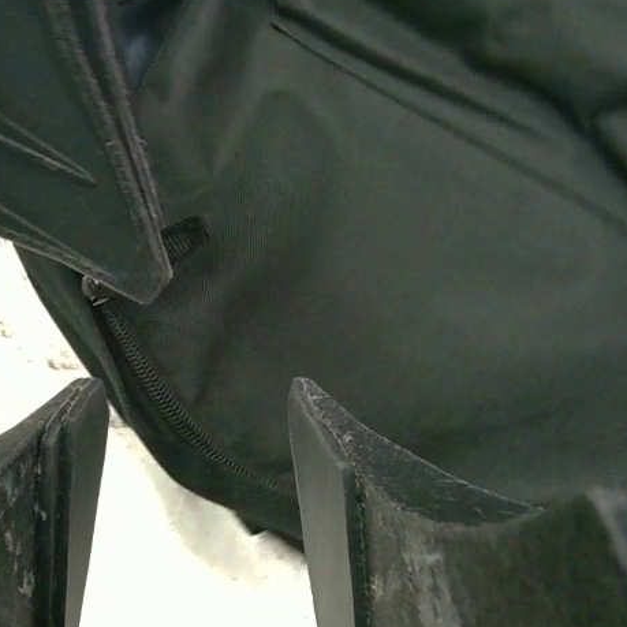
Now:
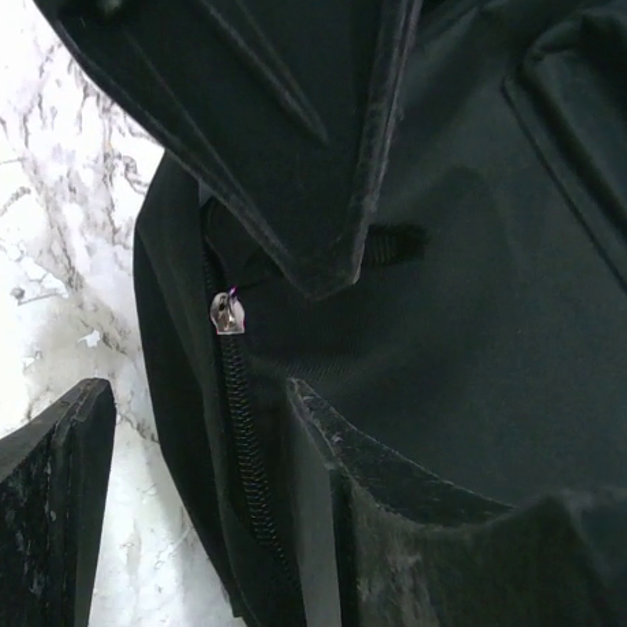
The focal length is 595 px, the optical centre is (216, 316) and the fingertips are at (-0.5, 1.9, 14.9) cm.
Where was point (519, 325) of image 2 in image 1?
[366, 185]
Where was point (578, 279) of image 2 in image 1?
[395, 130]
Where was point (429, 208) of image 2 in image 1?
[256, 133]
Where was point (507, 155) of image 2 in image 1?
[301, 68]
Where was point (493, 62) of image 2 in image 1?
[257, 11]
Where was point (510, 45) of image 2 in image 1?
out of view
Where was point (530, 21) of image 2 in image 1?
out of view
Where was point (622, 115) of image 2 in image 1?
[367, 1]
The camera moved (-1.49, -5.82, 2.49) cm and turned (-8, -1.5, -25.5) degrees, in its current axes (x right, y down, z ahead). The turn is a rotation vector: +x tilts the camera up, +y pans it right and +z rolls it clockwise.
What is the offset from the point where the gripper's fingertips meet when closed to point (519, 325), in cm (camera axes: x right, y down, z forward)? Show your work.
Same point in image 1: (366, 185)
Lens distortion: small
With the camera's turn undone = (366, 185) rotated by (8, 1.5, 25.5) degrees = (450, 182)
Disparity in y = 182 − 325 = -143 px
Pixels from centre = 182 − 316 = -134 px
Depth = (focal length × move down − pixels from centre × move ahead) ÷ disparity = (595 × (-5.82) − (-134) × 2.49) ÷ (-143) = (-3462.9 − (-333.66)) ÷ (-143) = -3129.24 ÷ (-143) = 21.9 cm
Right of the camera ≈ 11.3 cm
Down from the camera ≈ 0.3 cm
From the fingertips = (right, down, depth) − fingertips = (11.3, 0.3, 21.9) − (-0.5, 1.9, 14.9) = (11.8, -1.6, 7.0) cm
Is that point where the fingertips would close? no
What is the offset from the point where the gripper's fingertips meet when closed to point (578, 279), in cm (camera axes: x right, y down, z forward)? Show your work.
Same point in image 1: (395, 130)
Lens distortion: small
With the camera's turn undone = (395, 130) rotated by (8, 1.5, 25.5) degrees = (505, 141)
Disparity in y = 141 − 279 = -138 px
Pixels from centre = 141 − 316 = -175 px
Depth = (focal length × move down − pixels from centre × move ahead) ÷ disparity = (595 × (-5.82) − (-175) × 2.49) ÷ (-138) = (-3462.9 − (-435.75)) ÷ (-138) = -3027.15 ÷ (-138) = 21.9 cm
Right of the camera ≈ 13.5 cm
Down from the camera ≈ -1.4 cm
From the fingertips = (right, down, depth) − fingertips = (13.5, -1.4, 21.9) − (-0.5, 1.9, 14.9) = (14.0, -3.3, 7.0) cm
Is that point where the fingertips would close? no
